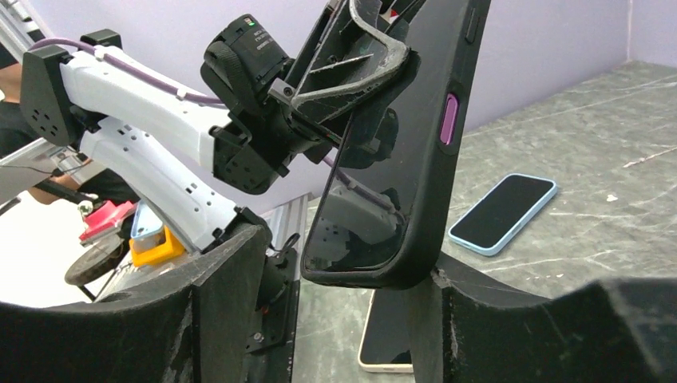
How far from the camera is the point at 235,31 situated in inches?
10.69

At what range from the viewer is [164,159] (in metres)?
0.438

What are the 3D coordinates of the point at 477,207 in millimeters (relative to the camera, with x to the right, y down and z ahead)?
(187, 25, 489)

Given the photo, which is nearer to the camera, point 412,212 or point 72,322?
point 72,322

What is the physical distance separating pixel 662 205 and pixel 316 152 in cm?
38.4

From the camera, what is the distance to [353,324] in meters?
0.434

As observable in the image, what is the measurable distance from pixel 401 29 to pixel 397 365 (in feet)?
1.030

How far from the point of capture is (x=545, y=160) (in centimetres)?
52.8

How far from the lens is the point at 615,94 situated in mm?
588

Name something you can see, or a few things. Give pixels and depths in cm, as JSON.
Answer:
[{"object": "blue-cased phone", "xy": [504, 210], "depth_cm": 46.1}]

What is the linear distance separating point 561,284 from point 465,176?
0.262 m

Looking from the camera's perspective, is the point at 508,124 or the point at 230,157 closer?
the point at 230,157

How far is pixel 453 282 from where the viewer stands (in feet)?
0.271

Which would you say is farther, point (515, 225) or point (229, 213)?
point (229, 213)

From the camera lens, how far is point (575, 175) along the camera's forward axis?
47.4cm

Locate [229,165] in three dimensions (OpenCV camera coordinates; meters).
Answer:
(-0.115, -0.024, 0.346)

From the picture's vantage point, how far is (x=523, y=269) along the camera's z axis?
39.0cm

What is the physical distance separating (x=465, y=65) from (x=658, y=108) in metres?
0.589
